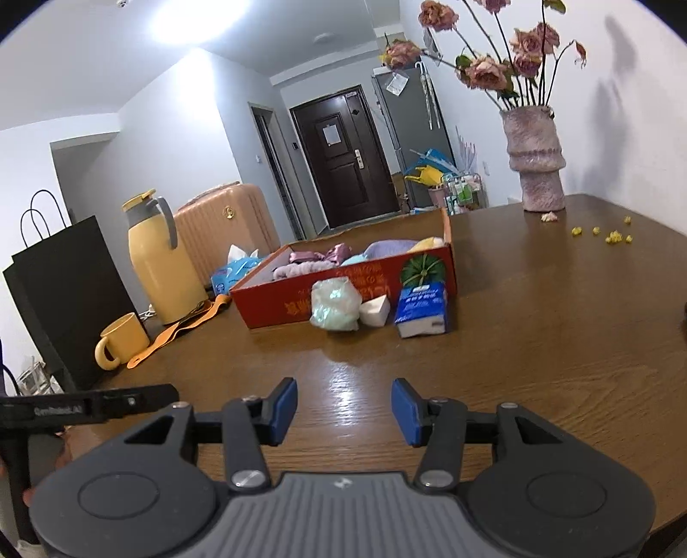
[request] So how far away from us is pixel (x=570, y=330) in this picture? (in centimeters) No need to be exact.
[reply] about 25 centimeters
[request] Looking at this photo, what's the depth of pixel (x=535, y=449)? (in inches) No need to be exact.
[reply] about 2 inches
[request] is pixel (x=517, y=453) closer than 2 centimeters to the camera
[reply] no
